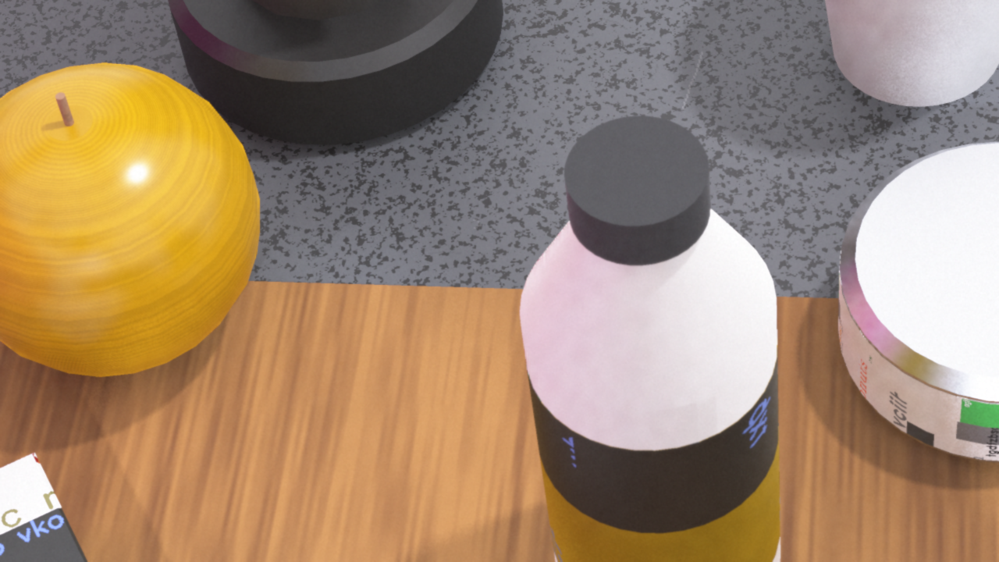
Which is farther from the spot the photo was taken from, the bottle near (652, 361) or the surface at (351, 456)?
The surface at (351, 456)
Give an estimate of the distance between the surface at (167, 93) and the bottle near (652, 361). (in millimeters)
185 mm
Tell me the distance between the camera and the surface at (105, 277). (in millimeters)
643 mm
Looking at this photo, would you say the surface at (731, 215) is nearer to the camera than the surface at (656, 358)? Yes or no?
No
Is the surface at (994, 67) out past 400 mm from the camera? Yes or no?
Yes
